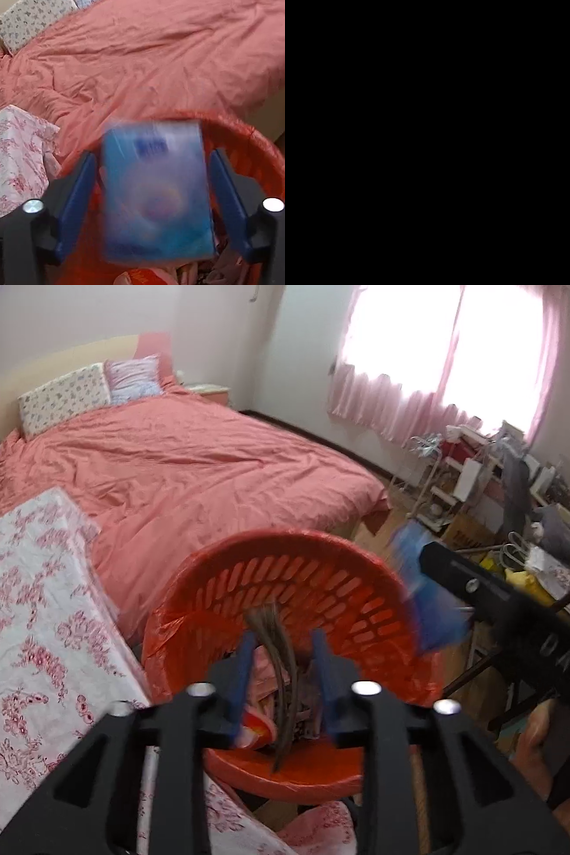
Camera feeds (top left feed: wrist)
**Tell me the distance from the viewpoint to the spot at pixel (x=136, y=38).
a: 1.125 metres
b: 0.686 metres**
a

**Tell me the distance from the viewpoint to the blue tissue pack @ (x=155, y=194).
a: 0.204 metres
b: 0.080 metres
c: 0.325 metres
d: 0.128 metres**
d

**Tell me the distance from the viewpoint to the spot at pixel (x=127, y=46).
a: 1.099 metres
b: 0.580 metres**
a

